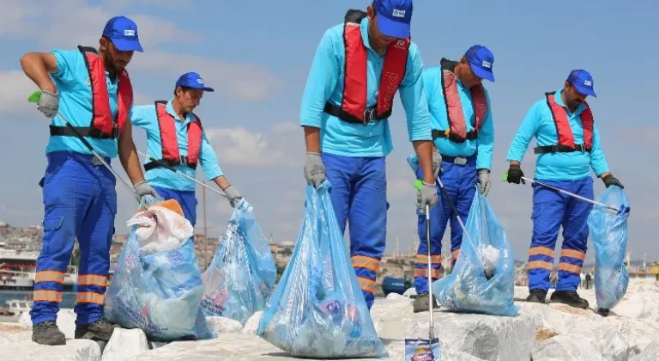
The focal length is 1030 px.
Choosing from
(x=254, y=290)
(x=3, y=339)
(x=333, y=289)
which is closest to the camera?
(x=333, y=289)

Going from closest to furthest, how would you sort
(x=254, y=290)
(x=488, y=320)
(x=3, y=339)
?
(x=3, y=339), (x=488, y=320), (x=254, y=290)

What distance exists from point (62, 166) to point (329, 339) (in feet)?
5.72

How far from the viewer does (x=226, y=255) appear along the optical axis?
751cm

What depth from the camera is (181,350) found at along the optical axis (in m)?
5.06

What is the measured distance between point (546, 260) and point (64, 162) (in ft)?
13.4

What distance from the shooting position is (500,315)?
655 cm

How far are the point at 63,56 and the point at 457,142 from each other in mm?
2826

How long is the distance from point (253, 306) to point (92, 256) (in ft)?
7.11

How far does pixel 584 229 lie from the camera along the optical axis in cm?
799

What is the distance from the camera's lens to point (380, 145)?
492cm

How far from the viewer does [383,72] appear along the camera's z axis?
4.84 metres

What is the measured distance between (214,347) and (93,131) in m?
1.27

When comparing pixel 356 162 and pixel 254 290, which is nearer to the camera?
pixel 356 162

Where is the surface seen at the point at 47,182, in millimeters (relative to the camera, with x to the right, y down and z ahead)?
(-1436, 11, 5242)

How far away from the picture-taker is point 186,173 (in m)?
7.58

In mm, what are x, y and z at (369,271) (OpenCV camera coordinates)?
(190, 431, 4895)

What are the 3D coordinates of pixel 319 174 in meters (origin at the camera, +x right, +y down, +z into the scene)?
(-0.04, -0.03, 4.53)

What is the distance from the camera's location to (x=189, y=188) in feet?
24.7

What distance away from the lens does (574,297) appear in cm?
802

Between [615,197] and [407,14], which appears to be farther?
[615,197]

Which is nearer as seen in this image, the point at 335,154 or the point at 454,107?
the point at 335,154

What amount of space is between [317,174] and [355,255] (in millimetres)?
558
